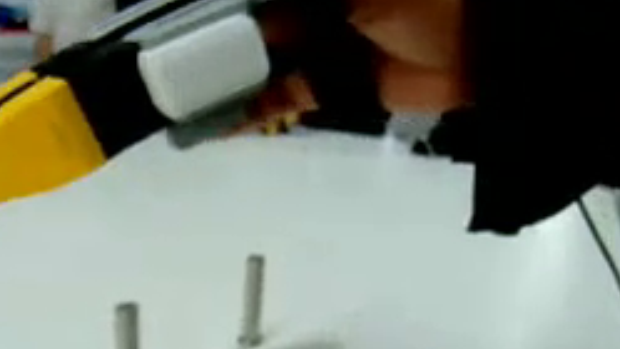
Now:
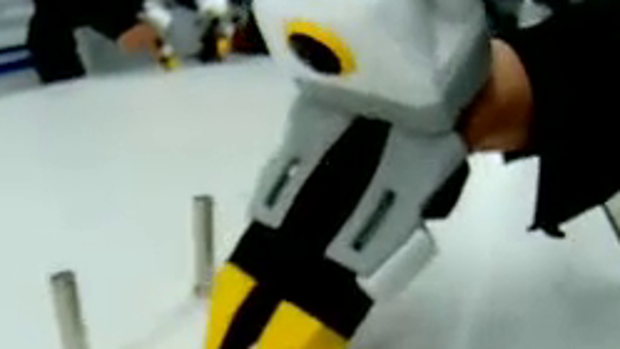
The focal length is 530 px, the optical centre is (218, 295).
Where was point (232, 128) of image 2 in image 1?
[291, 197]
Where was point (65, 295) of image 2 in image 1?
[127, 324]
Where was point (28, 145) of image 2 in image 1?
[98, 191]
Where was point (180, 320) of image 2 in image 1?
out of view
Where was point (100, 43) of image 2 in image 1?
hidden
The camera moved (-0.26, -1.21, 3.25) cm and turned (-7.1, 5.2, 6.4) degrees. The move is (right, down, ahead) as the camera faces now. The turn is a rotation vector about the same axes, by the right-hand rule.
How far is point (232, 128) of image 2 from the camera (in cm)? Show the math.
Same point in image 1: (291, 197)
Lens distortion: small
Corrected for the turn = (291, 197) rotated by (7.1, -5.2, -6.4) degrees = (229, 123)
Shift in y = 123 - 128 = -5 px, too small to triangulate
Depth ≈ 67.9 cm
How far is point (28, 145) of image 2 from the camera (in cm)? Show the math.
Same point in image 1: (98, 191)
Lens distortion: too large to triangulate
Depth ≈ 64.9 cm
